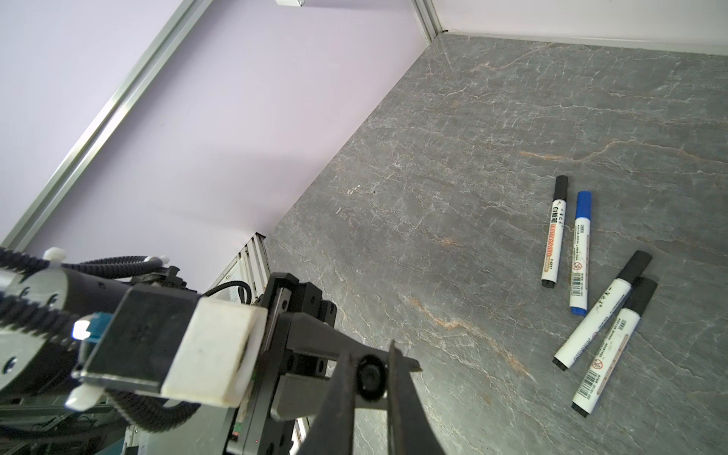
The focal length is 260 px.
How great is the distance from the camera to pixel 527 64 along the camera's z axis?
0.453 meters

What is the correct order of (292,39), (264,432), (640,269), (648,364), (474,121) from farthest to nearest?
(292,39) > (474,121) > (640,269) > (648,364) > (264,432)

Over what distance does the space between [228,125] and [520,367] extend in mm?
670

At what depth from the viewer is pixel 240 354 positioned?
0.090m

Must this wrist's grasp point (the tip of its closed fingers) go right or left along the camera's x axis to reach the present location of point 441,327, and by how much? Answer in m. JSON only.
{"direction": "right", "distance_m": 0.100}

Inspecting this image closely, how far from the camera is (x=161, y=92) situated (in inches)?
19.78

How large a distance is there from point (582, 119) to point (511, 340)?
0.301m

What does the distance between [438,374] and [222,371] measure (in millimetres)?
307

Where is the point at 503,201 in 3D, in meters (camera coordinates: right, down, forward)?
(0.196, -0.024, 0.373)

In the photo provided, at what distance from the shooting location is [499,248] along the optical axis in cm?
34.7

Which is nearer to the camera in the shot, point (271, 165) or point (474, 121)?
point (474, 121)

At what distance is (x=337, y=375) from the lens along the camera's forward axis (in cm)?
7.8

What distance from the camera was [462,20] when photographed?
598 mm

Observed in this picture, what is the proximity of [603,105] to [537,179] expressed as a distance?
0.127 meters

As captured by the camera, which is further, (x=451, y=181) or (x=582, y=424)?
(x=451, y=181)

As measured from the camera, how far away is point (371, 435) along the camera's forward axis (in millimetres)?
334

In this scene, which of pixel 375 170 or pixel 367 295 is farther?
pixel 375 170

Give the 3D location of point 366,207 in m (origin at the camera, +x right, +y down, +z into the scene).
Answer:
(-0.005, -0.022, 0.534)

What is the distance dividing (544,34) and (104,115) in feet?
2.655

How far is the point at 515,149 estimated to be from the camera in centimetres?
39.6

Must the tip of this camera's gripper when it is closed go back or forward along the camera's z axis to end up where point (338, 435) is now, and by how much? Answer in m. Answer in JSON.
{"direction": "back", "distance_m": 0.035}

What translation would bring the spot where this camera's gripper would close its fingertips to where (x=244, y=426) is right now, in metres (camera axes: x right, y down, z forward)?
(-0.066, 0.055, 0.044)

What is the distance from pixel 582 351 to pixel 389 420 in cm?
29.9

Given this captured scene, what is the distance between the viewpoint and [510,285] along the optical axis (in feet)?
1.052

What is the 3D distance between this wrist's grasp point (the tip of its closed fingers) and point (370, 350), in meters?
0.069

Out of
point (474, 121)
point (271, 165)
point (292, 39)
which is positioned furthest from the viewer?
point (271, 165)

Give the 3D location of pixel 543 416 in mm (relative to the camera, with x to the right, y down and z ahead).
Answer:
(174, 185, 255)
